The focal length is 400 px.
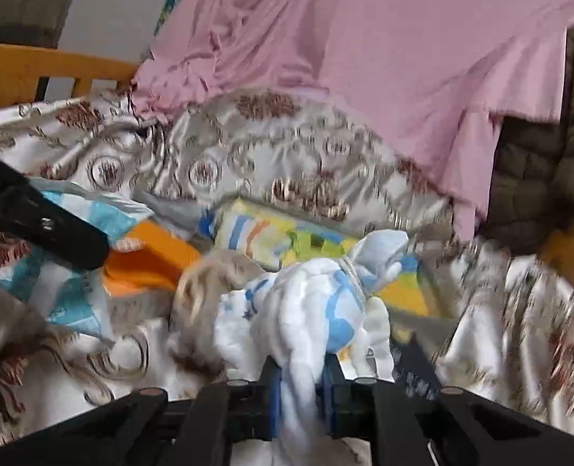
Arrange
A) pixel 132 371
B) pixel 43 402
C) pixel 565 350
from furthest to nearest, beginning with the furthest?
pixel 565 350
pixel 132 371
pixel 43 402

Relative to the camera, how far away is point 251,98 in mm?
907

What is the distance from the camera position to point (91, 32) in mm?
1303

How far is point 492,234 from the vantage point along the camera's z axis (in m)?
0.838

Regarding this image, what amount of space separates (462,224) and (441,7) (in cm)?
75.3

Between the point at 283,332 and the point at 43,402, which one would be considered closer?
the point at 283,332

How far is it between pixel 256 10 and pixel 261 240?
0.986 m

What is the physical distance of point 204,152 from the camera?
72.5 cm

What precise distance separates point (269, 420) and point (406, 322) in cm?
38.4

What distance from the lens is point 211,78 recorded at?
109.0 centimetres

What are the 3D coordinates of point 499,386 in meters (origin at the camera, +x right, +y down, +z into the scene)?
(0.235, 0.166, 0.367)

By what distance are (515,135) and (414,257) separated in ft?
1.563

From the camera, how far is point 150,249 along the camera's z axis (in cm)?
31.7

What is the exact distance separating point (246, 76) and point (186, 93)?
0.246m

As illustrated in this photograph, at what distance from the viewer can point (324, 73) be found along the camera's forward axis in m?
1.102

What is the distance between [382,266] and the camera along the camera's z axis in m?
0.151

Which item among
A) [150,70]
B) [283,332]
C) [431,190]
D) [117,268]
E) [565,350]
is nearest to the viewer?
[283,332]

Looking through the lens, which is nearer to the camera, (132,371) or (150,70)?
(132,371)

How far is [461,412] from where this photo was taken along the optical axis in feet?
0.237

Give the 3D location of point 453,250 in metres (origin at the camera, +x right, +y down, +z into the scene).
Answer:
(0.356, 0.032, 0.794)

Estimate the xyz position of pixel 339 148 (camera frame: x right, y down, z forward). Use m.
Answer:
(0.111, -0.181, 0.825)

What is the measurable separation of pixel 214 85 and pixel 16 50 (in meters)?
0.634
